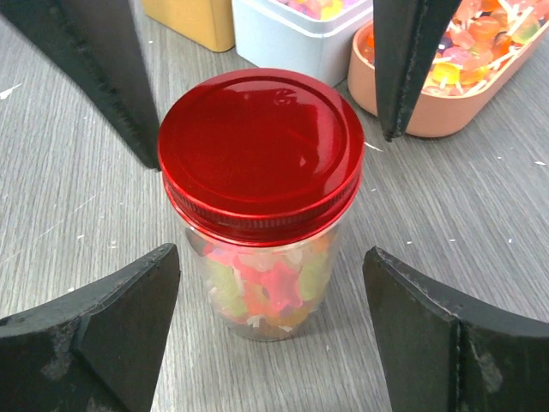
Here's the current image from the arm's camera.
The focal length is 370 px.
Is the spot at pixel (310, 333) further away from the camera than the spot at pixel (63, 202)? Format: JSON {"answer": false}
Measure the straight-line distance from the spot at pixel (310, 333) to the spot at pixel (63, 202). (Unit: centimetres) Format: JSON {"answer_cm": 17.9}
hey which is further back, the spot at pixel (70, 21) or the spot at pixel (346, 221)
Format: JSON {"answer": "spot at pixel (346, 221)"}
